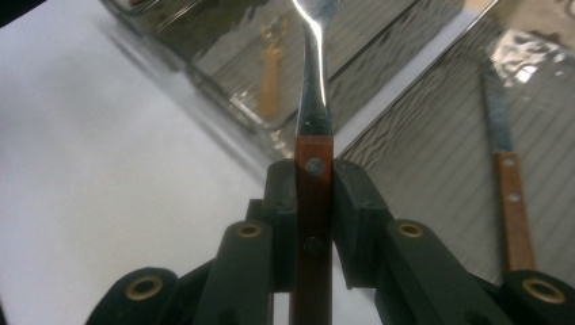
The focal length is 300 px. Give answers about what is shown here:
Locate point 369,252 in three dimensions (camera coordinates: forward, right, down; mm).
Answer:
(71, 20, 22)

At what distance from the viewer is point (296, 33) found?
32.1 centimetres

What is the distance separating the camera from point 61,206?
0.28m

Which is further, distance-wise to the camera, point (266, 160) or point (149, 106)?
point (149, 106)

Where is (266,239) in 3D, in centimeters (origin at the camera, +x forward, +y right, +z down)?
(6.4, -0.4, 1.7)

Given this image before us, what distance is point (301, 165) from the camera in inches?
3.35

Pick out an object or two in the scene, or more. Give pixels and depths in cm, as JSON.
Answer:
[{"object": "brown wooden handle", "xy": [312, 178], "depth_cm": 8.5}, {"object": "small wooden-handled utensil", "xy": [271, 69], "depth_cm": 29.5}, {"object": "wooden-handled knife", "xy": [510, 197], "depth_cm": 21.2}]

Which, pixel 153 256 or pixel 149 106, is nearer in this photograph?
pixel 153 256

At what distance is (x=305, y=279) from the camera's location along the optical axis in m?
0.09

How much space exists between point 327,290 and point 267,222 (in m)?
0.03

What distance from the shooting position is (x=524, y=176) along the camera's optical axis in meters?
0.22

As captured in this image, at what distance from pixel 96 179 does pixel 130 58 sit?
6.16 inches

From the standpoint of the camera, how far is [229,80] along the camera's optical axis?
0.31 meters

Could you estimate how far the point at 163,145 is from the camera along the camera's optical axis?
29.0cm

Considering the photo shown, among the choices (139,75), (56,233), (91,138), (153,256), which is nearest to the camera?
(153,256)

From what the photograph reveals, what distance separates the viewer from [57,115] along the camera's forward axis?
330 mm

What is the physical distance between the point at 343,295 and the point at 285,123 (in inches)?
5.01

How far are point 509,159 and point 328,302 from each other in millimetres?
216
